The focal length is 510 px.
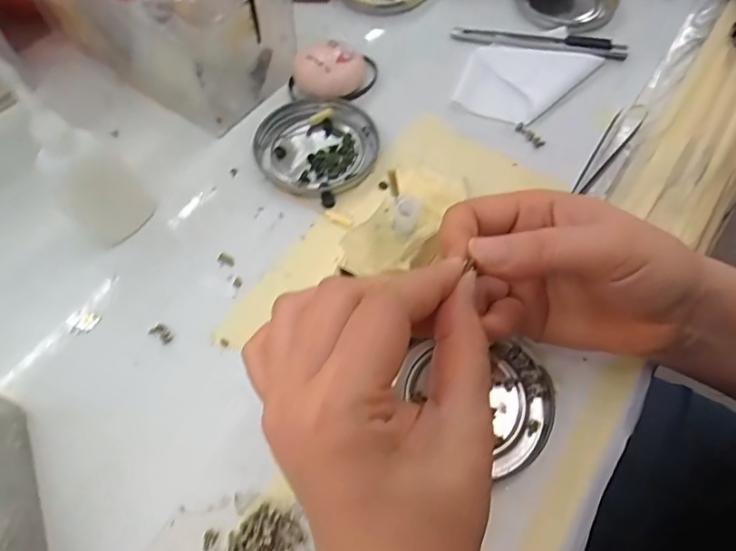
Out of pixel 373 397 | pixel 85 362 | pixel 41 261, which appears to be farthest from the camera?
pixel 41 261

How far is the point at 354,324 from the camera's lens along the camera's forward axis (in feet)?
0.520

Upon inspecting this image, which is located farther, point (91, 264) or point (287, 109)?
point (287, 109)

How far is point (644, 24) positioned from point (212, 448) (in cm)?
41.8

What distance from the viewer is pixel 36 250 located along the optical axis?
300mm

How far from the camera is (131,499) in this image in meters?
0.236

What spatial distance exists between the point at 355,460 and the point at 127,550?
0.497ft

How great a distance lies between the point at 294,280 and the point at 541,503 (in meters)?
0.167

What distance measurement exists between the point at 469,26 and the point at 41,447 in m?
0.387

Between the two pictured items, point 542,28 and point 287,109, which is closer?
point 287,109

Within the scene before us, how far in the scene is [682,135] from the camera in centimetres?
33.1

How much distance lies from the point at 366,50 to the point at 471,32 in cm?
8.1

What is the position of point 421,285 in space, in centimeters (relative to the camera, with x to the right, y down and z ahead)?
(1.8, 0.3, 17.0)

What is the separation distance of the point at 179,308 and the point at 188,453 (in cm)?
7.8

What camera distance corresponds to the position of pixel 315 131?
1.126ft

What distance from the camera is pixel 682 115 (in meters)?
0.337

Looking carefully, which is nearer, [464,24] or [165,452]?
[165,452]

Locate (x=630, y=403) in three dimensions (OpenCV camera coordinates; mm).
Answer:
(130, 64, 253)

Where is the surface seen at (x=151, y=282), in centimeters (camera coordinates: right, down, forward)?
(-12.3, 0.4, 29.0)

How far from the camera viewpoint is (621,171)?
1.050ft

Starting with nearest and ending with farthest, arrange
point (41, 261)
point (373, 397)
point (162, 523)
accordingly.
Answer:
point (373, 397)
point (162, 523)
point (41, 261)

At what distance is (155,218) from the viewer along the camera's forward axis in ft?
1.028

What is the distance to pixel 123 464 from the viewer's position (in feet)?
0.799
